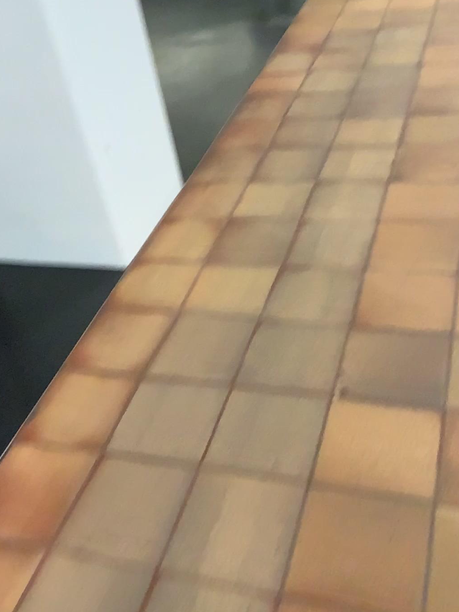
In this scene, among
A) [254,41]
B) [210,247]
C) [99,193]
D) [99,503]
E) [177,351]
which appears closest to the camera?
[99,503]

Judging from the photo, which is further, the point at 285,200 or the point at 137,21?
the point at 285,200

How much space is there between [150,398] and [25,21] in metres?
1.02

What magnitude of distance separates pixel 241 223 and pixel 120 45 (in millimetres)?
683

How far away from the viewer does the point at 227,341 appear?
1.94m

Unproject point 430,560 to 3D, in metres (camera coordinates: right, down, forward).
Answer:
(0.37, 0.47, 1.38)

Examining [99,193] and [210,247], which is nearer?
[99,193]

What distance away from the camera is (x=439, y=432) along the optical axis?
160 cm

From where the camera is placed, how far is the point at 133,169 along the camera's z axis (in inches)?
90.7

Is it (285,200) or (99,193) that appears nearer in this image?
(99,193)

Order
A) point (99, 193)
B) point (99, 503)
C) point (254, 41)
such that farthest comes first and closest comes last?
point (254, 41) > point (99, 193) > point (99, 503)

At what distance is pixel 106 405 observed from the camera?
72.3 inches

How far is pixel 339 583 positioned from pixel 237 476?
326 mm

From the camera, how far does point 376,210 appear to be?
2297 mm

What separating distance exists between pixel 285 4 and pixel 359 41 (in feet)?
3.03

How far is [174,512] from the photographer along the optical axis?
1.56 meters

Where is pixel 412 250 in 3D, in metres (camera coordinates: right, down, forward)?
(0.54, -0.16, 2.10)

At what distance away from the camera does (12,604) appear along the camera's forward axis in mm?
1457

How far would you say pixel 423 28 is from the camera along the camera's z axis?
3.50 m

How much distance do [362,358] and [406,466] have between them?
336mm

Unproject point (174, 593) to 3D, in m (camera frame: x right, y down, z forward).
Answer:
(-0.11, 0.55, 1.41)

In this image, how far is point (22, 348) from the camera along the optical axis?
2.07 m

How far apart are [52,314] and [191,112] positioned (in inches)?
54.1
